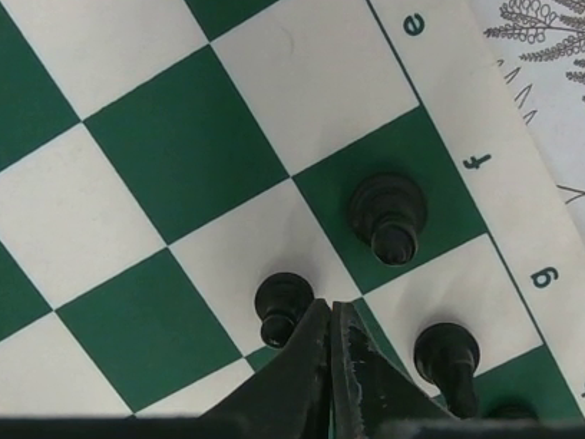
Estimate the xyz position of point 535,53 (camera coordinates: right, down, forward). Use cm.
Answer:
(5.8, -4.0, 14.6)

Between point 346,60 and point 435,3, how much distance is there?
2.4 cm

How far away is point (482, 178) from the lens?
15.4cm

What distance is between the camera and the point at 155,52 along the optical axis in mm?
150

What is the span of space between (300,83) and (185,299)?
2.52 inches

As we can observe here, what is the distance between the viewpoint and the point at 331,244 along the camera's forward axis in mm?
160

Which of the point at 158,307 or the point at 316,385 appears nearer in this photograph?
the point at 316,385

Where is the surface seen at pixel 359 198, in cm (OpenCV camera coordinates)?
(1.7, -0.5, 15.2)

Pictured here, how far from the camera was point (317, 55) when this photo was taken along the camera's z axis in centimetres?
14.8

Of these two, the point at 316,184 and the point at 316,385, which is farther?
the point at 316,184

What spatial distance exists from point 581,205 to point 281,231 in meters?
0.08

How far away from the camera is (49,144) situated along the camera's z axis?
15.7cm

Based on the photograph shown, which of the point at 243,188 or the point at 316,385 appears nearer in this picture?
the point at 316,385

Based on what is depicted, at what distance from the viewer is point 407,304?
16.4 centimetres

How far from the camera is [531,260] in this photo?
6.25 inches

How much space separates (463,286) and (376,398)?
8.5cm

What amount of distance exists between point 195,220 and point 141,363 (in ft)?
0.15

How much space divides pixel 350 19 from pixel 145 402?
0.12 m

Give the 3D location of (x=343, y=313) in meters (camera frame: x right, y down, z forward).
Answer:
(0.011, 0.020, 0.131)

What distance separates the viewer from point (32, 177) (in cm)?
16.0

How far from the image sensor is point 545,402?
0.17 meters
